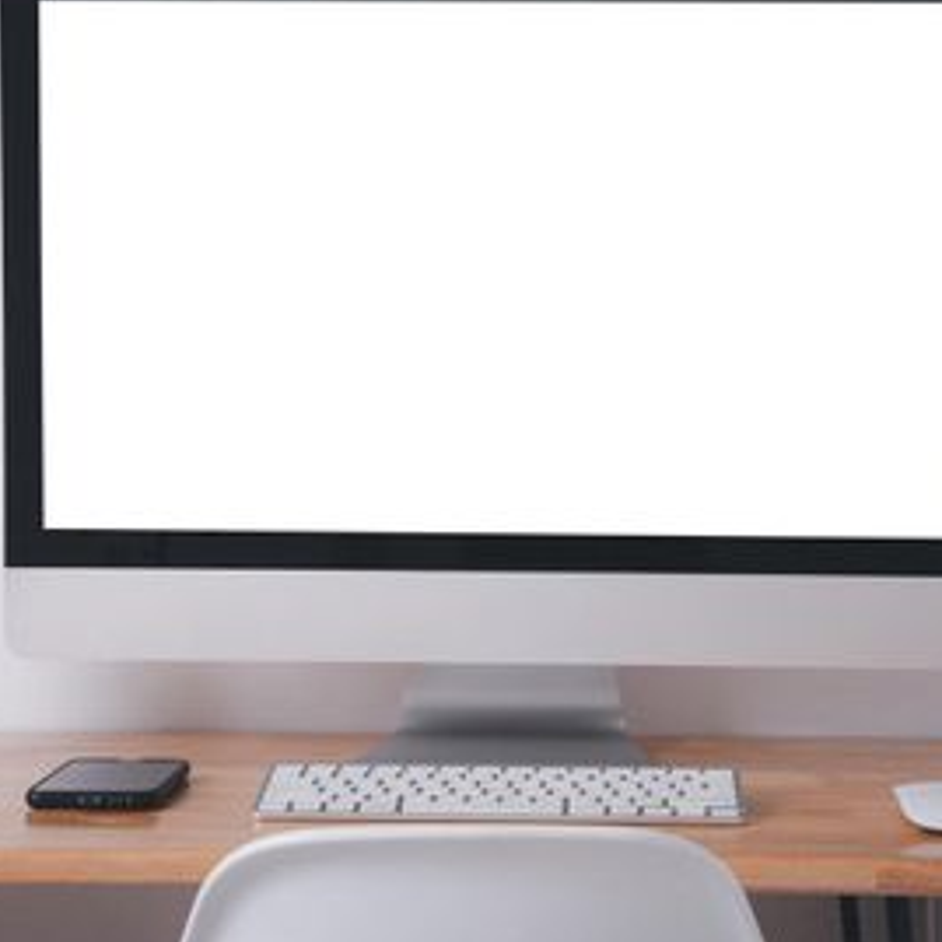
What's the depth to the black smartphone? A rough figure will do.

Approx. 1.7m

Find out if the computer monitor is farther than 0.8m from the camera

Yes

Depth estimate for the wireless keyboard, please. A rough figure will do.

Approx. 1.6m

If I'm looking through this camera, how far away is the monitor stand? A rough figure will do.

Approx. 1.8m

How far into the scene is point x=814, y=449, counting from the camera? A rough figure will do.

Approx. 1.8m

Need depth of point x=919, y=124 from the camera. A rough figure will do.

Approx. 1.8m

Point x=604, y=253: more than 3m from the lens or not?

No

